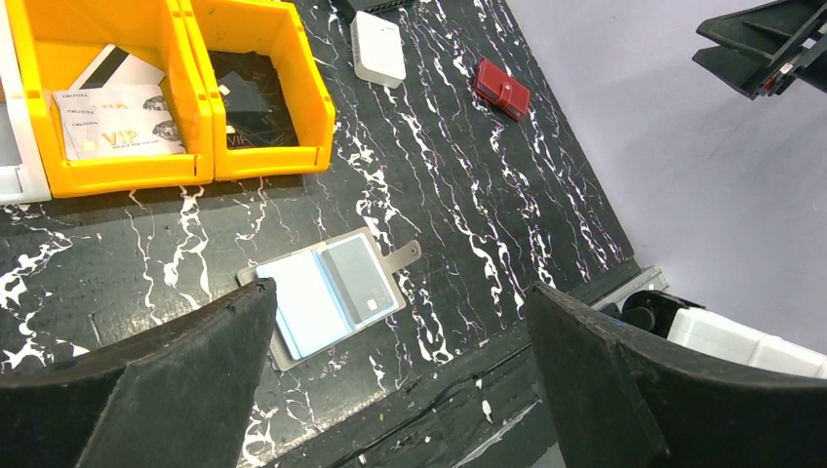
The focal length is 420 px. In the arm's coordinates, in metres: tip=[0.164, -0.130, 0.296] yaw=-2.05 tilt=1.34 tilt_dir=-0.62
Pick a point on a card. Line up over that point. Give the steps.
Card: pixel (358, 279)
Where the gripper would land: (230, 370)
Offset right in the image ≈ 0.113 m
Offset up in the image ≈ 0.103 m
Image right, in the arm's axes = (cos(yaw), sin(yaw)) = (cos(-2.05), sin(-2.05)) = (-0.461, -0.887)
Image up, in the arm's axes = (-sin(yaw), cos(yaw)) = (0.887, -0.461)
Move = offset right * image right + offset up * image up = 0.113 * (-0.461, -0.887) + 0.103 * (0.887, -0.461) = (0.039, -0.148) m
New position = tip + move = (0.164, -0.130) + (0.039, -0.148) = (0.203, -0.278) m
Length of the move = sqrt(0.039^2 + (-0.148)^2) = 0.153 m
Lined up before the move (within 0.02 m)? 0.153 >= 0.02, so no
